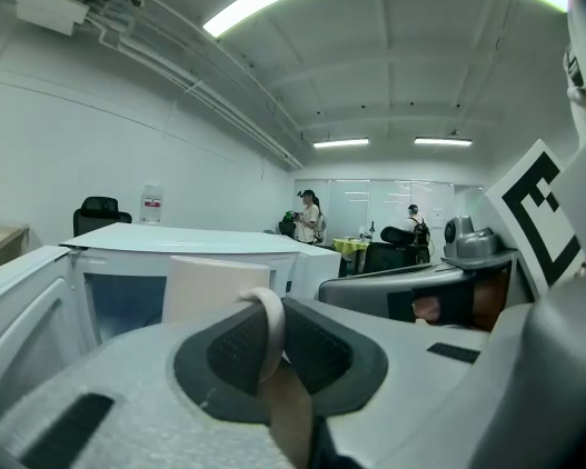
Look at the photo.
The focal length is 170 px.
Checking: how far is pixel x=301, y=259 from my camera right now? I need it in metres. Close to 0.303 metres.
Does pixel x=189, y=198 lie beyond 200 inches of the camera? No.
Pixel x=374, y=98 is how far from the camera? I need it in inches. Maybe 104.9 inches.
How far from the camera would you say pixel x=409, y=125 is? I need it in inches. Around 126.9 inches.
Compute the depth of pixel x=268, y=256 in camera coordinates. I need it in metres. That's 0.271 metres.
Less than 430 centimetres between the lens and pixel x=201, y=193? Yes.
